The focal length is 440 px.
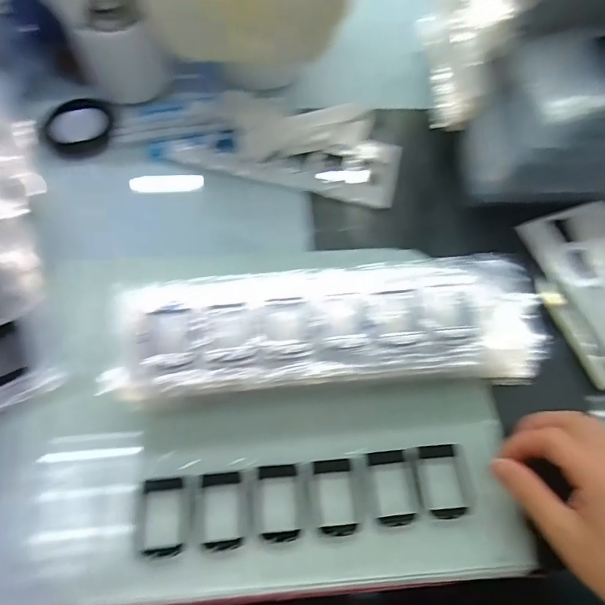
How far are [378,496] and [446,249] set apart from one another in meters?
0.327

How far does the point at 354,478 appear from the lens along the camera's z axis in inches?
12.87

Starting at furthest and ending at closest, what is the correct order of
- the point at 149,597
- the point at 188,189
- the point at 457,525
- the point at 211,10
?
the point at 188,189 → the point at 211,10 → the point at 457,525 → the point at 149,597

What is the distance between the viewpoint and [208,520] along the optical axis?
0.309 meters

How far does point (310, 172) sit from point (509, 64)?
8.03 inches

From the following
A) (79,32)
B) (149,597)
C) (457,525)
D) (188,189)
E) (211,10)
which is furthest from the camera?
(188,189)

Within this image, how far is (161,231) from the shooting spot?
1.915 ft

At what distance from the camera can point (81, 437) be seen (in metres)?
0.341

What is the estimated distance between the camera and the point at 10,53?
0.471 meters

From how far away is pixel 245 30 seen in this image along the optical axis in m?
0.382

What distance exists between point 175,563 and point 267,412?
0.421 ft

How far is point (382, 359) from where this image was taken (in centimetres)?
31.2

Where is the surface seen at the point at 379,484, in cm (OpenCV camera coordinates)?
(5.7, 13.5, 32.6)

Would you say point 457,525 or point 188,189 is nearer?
point 457,525

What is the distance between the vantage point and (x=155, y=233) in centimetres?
58.0

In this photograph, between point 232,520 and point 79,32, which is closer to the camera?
point 232,520

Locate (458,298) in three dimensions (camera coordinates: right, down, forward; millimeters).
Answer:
(118, -3, 334)

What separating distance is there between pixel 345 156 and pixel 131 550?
0.404m

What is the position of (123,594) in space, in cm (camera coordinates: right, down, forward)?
(-11.9, 19.4, 29.0)

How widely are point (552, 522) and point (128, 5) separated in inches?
21.65

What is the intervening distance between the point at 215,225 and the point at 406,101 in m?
0.306

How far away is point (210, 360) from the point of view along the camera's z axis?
0.997 ft
